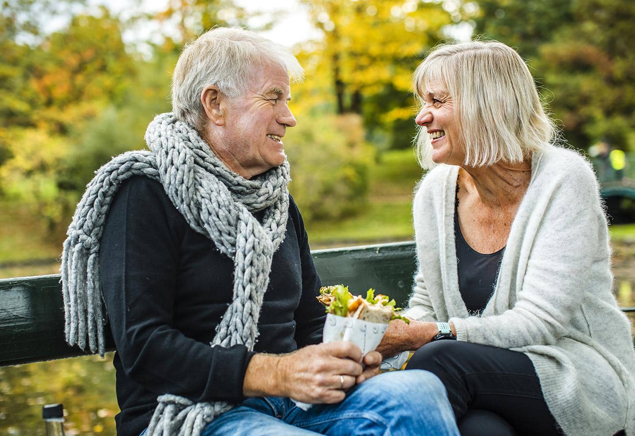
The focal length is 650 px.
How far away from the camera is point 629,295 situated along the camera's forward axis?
8.66 metres

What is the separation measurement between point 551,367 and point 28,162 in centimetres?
1500

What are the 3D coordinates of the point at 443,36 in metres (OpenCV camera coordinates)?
(4.07, -5.86, 21.00)

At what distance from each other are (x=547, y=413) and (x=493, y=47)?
153 centimetres

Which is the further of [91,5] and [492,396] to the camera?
[91,5]

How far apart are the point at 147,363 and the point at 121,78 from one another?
17084mm

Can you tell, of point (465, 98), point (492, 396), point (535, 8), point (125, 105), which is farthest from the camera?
point (535, 8)

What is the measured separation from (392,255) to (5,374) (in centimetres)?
494

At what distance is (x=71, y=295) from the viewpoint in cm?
213

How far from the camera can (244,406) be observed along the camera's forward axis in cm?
207

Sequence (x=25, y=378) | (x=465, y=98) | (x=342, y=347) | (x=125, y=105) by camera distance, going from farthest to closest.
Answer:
(x=125, y=105) → (x=25, y=378) → (x=465, y=98) → (x=342, y=347)

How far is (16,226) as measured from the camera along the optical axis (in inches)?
629

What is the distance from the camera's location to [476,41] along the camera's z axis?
298 cm

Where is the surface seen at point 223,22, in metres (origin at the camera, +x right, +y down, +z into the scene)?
(-2.31, -4.80, 15.97)

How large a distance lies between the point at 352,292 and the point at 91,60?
51.7ft

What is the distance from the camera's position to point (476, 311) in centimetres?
290

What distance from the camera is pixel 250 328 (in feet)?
6.90

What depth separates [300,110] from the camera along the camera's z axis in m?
15.8

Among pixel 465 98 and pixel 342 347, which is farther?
pixel 465 98

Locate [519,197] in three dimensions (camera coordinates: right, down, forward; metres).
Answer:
(0.89, -0.09, 2.88)

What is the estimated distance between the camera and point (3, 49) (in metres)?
16.1

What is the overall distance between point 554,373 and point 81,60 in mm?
16885

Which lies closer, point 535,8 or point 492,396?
point 492,396
